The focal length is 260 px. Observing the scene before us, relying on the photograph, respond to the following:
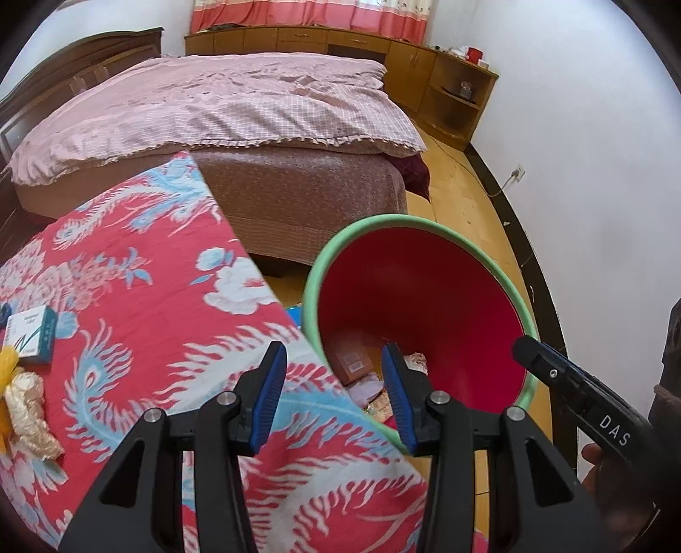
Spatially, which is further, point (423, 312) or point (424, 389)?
point (423, 312)

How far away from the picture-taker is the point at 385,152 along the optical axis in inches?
20.30

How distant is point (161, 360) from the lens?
0.461ft

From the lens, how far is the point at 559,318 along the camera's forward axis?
79.2cm

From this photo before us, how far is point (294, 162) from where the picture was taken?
50.8 centimetres

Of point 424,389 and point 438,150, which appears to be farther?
point 438,150

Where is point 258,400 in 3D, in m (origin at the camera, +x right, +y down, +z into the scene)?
(-0.026, 0.039, 0.078)

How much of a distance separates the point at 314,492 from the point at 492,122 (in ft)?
7.104

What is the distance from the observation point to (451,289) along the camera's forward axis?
324 mm

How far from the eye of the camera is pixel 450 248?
0.292 meters

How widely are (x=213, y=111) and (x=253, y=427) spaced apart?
2.247ft

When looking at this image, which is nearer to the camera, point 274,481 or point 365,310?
point 274,481

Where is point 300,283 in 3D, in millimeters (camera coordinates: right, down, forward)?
(-110, 7, 788)

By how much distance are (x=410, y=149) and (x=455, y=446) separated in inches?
22.68

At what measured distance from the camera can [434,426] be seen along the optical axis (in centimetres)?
6.7

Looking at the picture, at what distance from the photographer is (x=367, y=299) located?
1.145ft

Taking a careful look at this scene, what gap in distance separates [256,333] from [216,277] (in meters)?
0.058

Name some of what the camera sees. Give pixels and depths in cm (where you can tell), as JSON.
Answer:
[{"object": "crumpled pale wrapper", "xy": [27, 408]}, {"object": "pink quilt", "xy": [221, 106], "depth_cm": 50.3}, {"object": "red floral cloth", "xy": [128, 298], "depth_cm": 16.0}, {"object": "orange box", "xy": [351, 362], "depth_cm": 37.0}]
